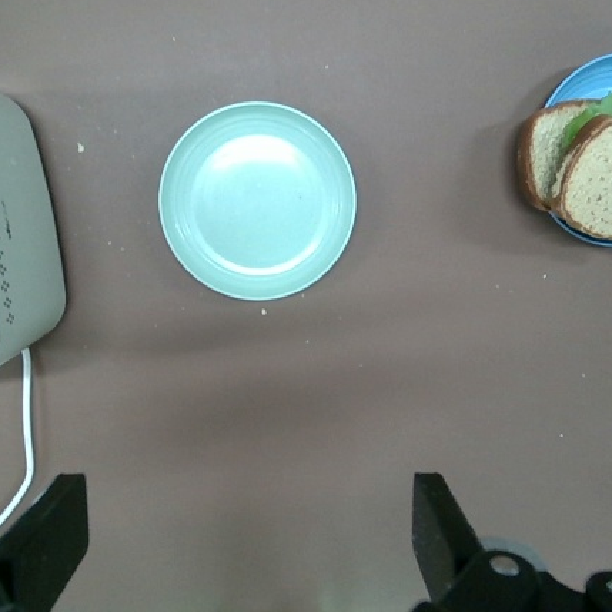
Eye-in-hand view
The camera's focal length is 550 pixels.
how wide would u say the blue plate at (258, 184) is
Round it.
20 centimetres
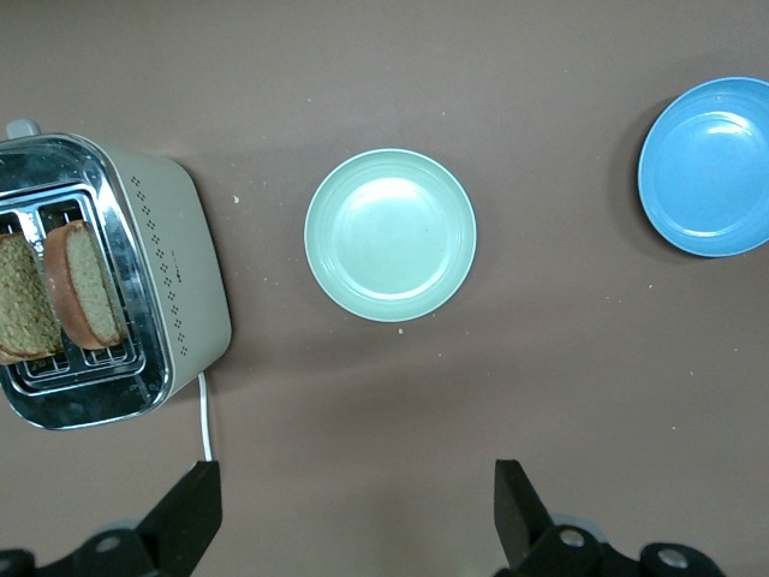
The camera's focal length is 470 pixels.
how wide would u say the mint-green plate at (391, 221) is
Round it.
20 centimetres
